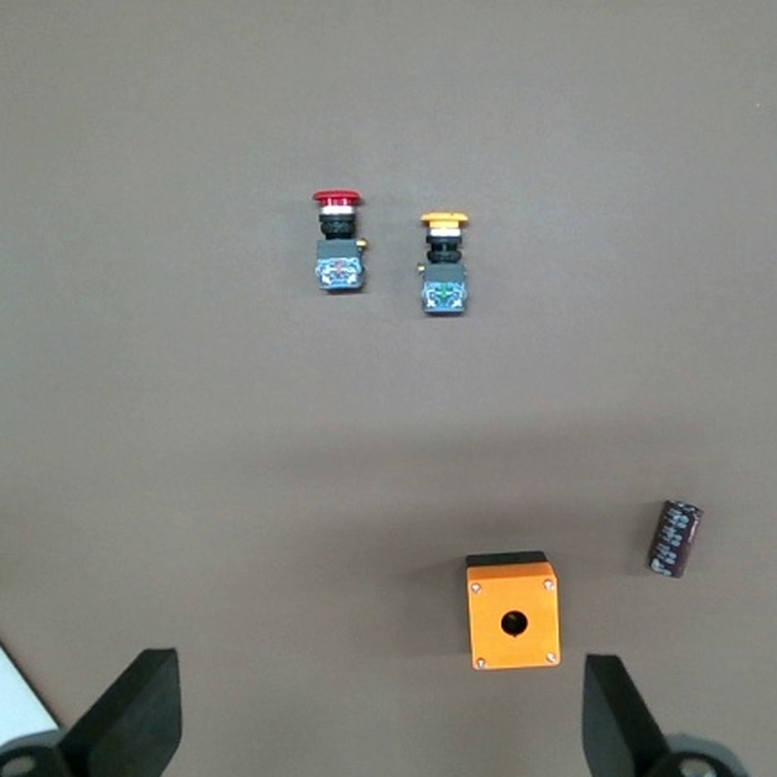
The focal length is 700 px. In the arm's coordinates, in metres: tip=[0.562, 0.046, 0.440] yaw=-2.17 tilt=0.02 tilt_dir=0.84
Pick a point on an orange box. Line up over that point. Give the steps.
Orange box: at (514, 632)
Going straight down, the gripper lands at: (429, 430)
Offset right in the picture ≈ 0.069 m
Offset up in the picture ≈ -0.162 m
Picture right, in the arm's axes = (cos(yaw), sin(yaw)) = (cos(-2.17), sin(-2.17)) = (-0.564, -0.826)
Picture up, in the arm's axes = (-sin(yaw), cos(yaw)) = (0.826, -0.564)
Move = offset right * picture right + offset up * picture up = 0.069 * (-0.564, -0.826) + (-0.162) * (0.826, -0.564) = (-0.173, 0.034) m
New position = tip + move = (0.562, 0.046) + (-0.173, 0.034) = (0.389, 0.080) m
Distance to move = sqrt((-0.173)^2 + 0.034^2) = 0.176 m
Lined up to begin with (within 0.02 m)? 0.176 >= 0.02, so no
